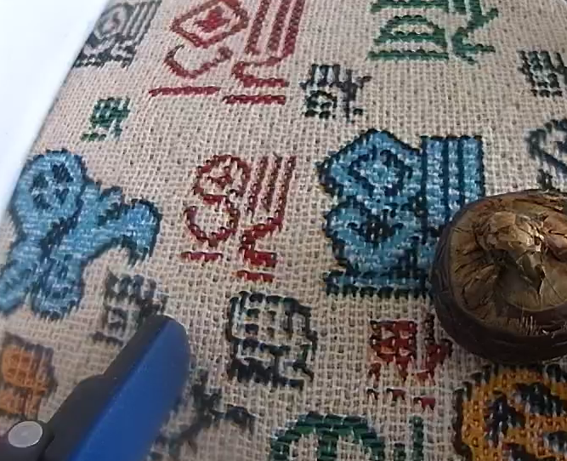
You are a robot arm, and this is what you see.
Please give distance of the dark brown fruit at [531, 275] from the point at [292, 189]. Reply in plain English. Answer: Roughly 0.071 m.
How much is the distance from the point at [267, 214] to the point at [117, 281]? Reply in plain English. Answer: About 0.045 m, straight-line.
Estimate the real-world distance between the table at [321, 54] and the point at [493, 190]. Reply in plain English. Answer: 0.075 m or so.
